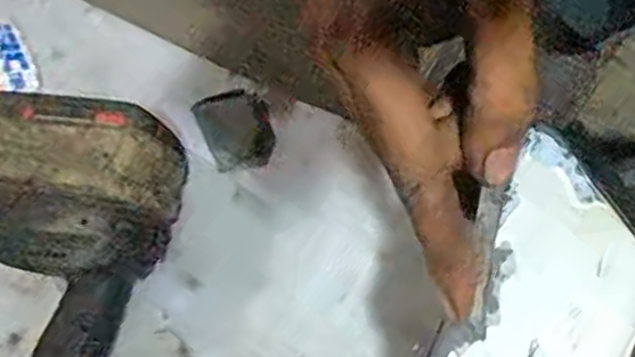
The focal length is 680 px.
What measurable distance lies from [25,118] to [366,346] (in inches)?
9.99

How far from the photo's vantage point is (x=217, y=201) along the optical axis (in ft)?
1.67

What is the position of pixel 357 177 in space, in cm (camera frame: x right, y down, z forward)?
(3.0, -0.1, 48.4)

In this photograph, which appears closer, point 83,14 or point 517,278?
point 517,278

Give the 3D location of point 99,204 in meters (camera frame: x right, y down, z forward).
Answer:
(-0.124, 0.016, 0.444)

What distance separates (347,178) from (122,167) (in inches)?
5.56

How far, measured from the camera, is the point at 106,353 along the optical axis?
481 mm

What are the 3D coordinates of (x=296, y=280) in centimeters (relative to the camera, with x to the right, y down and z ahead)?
(-1.1, 6.9, 47.6)

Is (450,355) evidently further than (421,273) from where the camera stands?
No

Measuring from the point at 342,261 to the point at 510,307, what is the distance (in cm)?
24.7

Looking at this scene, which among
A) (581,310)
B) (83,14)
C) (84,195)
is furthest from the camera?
(83,14)

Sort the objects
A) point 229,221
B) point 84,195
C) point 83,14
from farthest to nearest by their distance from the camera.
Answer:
point 83,14 → point 229,221 → point 84,195

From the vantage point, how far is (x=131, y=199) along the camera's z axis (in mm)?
452

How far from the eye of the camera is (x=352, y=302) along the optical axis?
45.4 cm

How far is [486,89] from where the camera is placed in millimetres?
214

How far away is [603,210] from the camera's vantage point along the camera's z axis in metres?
0.23

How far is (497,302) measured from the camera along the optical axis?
22.8cm

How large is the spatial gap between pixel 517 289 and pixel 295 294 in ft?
0.85

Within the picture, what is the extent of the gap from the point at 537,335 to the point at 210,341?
0.30 meters

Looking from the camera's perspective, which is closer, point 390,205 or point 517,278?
point 517,278

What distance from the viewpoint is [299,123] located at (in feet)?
1.68

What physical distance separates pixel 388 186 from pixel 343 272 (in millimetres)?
66

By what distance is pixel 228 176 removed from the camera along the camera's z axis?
514 millimetres
